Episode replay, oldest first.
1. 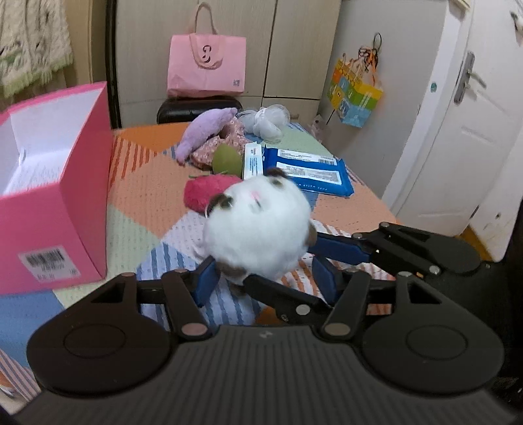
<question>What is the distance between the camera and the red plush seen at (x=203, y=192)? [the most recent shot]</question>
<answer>9.6 inches</answer>
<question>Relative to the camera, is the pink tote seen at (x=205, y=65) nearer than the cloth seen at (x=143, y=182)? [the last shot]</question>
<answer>no</answer>
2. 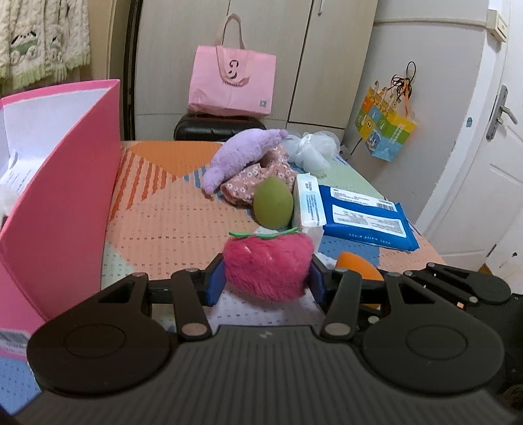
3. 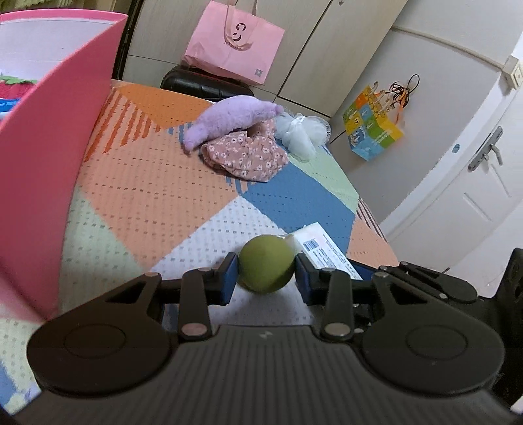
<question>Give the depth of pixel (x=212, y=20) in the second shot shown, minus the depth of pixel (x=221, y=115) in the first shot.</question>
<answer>16.3 inches</answer>
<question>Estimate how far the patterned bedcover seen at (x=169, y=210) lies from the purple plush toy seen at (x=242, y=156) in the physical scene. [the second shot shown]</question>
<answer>3.7 inches</answer>
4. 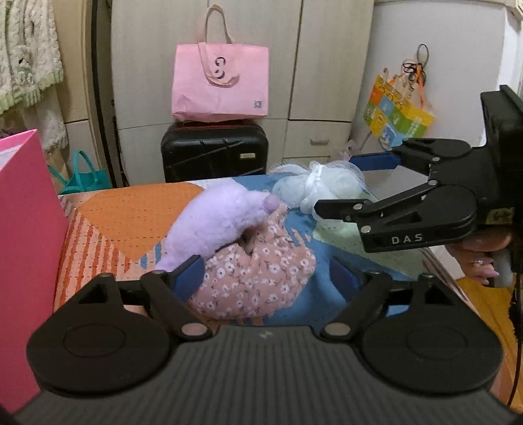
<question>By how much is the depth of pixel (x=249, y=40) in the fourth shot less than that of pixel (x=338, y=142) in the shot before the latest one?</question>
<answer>16.3 inches</answer>
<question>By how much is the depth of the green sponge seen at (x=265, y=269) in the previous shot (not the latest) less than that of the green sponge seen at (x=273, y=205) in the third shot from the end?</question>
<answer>3.3 inches</answer>
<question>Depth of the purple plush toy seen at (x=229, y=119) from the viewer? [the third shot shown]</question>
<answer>9.2 inches</answer>
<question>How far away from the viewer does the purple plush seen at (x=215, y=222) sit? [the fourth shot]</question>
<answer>6.0 inches</answer>
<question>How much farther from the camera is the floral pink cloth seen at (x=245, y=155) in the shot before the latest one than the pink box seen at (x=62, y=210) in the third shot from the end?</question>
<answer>5.6 inches</answer>
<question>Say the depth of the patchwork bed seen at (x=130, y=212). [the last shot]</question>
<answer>9.0 inches</answer>
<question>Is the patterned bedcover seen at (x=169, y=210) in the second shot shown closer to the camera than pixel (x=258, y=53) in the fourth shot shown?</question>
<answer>yes</answer>
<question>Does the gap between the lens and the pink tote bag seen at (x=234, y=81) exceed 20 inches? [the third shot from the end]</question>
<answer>yes</answer>
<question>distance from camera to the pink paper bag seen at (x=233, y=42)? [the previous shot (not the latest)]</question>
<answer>28.5 inches</answer>
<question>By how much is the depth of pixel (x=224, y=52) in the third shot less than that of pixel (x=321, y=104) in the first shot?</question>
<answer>20.8 inches</answer>
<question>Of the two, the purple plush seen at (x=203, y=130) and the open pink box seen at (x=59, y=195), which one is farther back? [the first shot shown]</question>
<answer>the purple plush</answer>
